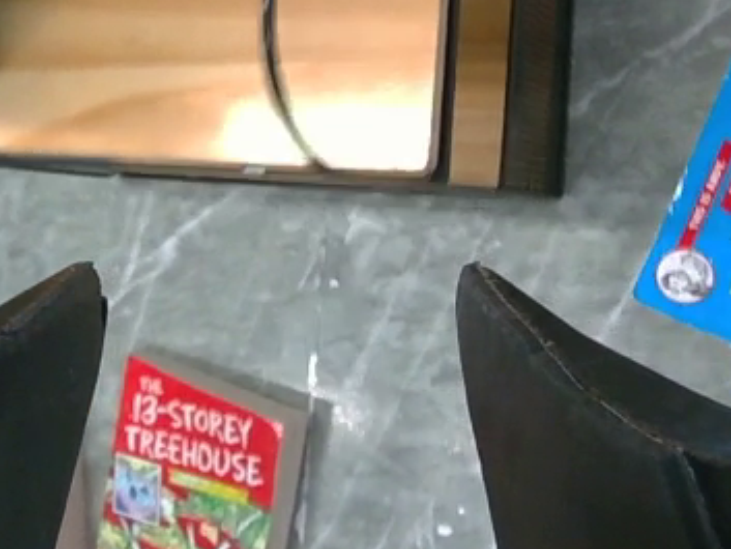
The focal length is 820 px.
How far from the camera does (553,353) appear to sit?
102 millimetres

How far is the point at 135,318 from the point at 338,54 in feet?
1.043

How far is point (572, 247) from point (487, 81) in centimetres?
9.1

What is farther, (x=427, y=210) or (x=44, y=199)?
(x=44, y=199)

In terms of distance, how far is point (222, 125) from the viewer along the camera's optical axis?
0.291 m

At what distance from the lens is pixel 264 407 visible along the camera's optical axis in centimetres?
46.8

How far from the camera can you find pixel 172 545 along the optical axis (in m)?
0.504

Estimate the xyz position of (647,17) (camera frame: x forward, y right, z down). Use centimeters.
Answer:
(38.3, 13.3, -12.2)

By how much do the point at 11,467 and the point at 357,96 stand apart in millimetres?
187

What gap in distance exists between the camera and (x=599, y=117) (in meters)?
0.396

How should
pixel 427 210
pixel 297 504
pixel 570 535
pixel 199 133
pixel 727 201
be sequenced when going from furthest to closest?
pixel 297 504 → pixel 427 210 → pixel 727 201 → pixel 199 133 → pixel 570 535

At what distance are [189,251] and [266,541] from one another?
17.7cm

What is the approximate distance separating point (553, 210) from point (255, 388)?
0.676 ft

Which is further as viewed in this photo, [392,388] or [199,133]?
[392,388]

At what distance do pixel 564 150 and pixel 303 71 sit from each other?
0.174 metres

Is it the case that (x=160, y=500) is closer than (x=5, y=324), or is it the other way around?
(x=5, y=324)

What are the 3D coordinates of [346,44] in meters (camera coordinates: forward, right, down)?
(0.266, -0.006, -0.077)

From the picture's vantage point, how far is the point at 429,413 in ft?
1.458

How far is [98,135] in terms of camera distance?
0.320m

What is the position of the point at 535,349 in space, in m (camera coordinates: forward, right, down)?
(0.104, 0.021, 0.009)

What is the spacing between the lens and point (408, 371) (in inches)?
17.66

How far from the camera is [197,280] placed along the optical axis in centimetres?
50.9

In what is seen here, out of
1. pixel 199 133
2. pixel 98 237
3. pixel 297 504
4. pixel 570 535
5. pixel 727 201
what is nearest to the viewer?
pixel 570 535
